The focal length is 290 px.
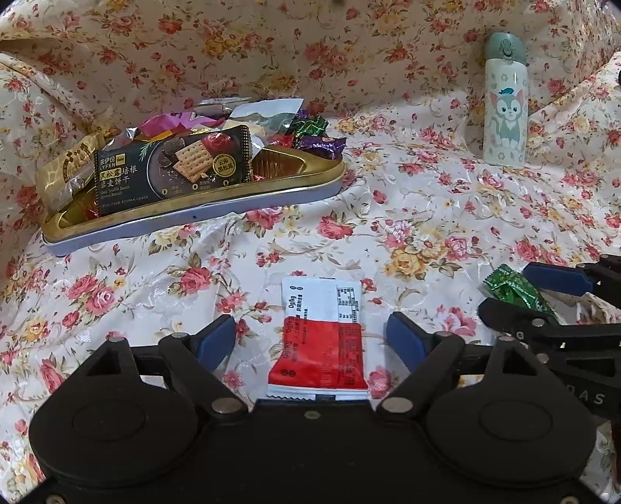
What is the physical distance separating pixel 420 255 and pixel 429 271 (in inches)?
0.59

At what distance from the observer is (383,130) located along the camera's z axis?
0.36 metres

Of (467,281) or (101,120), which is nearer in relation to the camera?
(467,281)

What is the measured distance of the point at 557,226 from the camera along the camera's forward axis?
0.21 meters

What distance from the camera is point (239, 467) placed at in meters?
0.04

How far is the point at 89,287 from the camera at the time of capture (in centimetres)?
17.1

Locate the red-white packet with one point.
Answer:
(320, 337)

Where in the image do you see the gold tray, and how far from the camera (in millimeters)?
(193, 217), 200 millimeters

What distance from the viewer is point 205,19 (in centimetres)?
21.7

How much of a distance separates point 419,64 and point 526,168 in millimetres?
203

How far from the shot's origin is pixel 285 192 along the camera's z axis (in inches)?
8.28

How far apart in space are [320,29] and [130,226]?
28.4 centimetres

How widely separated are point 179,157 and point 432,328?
213 mm

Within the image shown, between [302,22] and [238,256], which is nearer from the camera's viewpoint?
[238,256]

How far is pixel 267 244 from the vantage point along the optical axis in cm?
20.3

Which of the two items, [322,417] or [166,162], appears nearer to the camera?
[322,417]

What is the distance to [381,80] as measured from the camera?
0.33 metres

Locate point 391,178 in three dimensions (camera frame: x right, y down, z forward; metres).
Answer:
(0.073, -0.070, 0.260)

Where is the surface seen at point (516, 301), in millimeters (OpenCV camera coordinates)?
(128, 30, 148)
